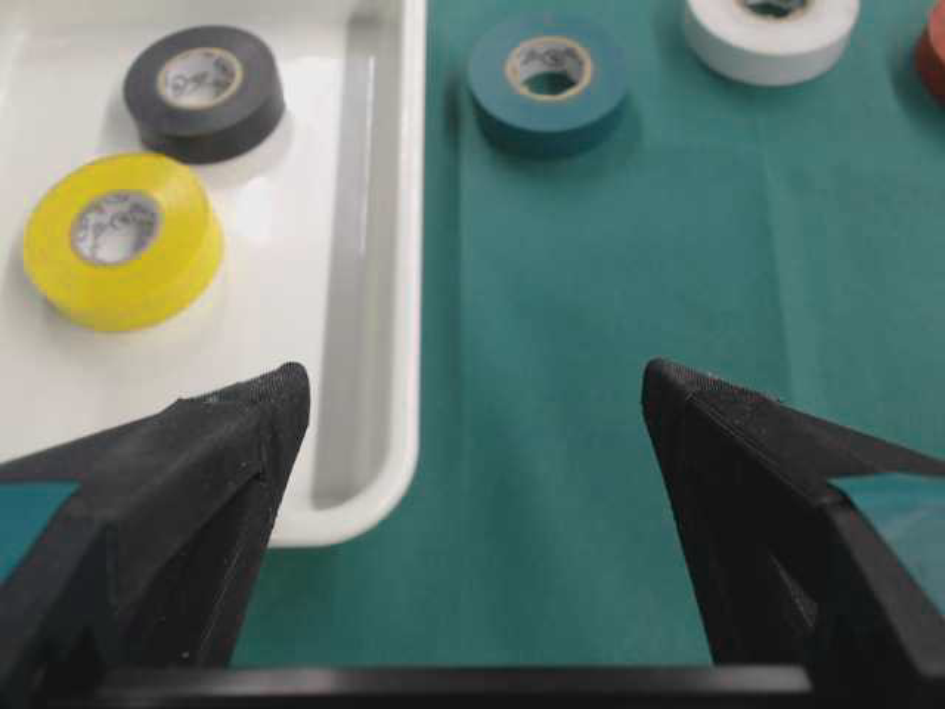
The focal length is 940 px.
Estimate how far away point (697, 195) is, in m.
0.40
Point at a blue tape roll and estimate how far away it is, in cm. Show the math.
Pixel: (533, 48)
Endpoints: (473, 93), (627, 76)
Size in pixels = sqrt((627 - 473)^2 + (93 - 76)^2) = 155 px
True size ≈ 6.7 cm
Depth = focal length * true size / size in pixels = 940 * 6.7 / 155 = 40.6 cm
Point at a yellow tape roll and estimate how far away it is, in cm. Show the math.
Pixel: (123, 247)
Endpoints: (37, 286), (207, 201)
Size in pixels = sqrt((207 - 37)^2 + (286 - 201)^2) = 190 px
True size ≈ 7.3 cm
Depth = focal length * true size / size in pixels = 940 * 7.3 / 190 = 36.1 cm
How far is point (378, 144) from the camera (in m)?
0.41
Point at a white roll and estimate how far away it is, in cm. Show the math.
Pixel: (762, 43)
Endpoints: (688, 42), (848, 42)
Size in pixels = 848 - 688 = 160 px
True size ≈ 6.9 cm
Depth = focal length * true size / size in pixels = 940 * 6.9 / 160 = 40.5 cm
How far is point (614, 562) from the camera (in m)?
0.32
